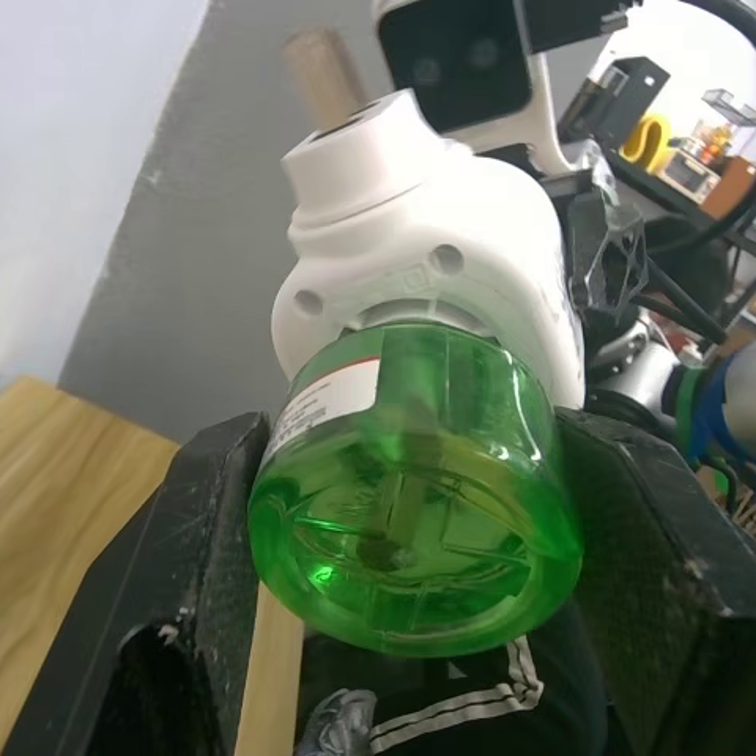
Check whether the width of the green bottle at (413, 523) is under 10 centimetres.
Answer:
Yes.
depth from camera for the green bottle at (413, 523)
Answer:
8.1 centimetres.
